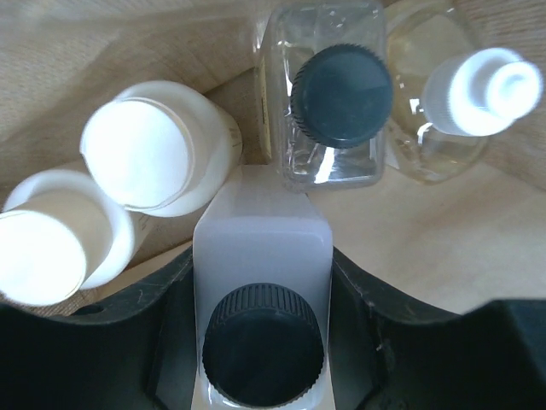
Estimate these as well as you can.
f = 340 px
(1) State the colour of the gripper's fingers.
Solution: The gripper's fingers are black.
(2) Estimate depth: the white-capped bottle at pixel 465,94. Report lengths in m. Tell me briefly.
Solution: About 0.117 m from the camera.
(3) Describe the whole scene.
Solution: Several bottles, some with white caps and some with dark caps, are seen from above against a brownish, paper-like surface. Two black gripper fingers reach in from the bottom, on either side of a pale bottle with a dark cap.
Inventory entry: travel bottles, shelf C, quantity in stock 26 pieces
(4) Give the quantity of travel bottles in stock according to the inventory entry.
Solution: The entry lists 26 pieces in stock.
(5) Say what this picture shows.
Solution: A black gripper is closed around or poised at a bottle with a dark cap, with several other bottles standing nearby.
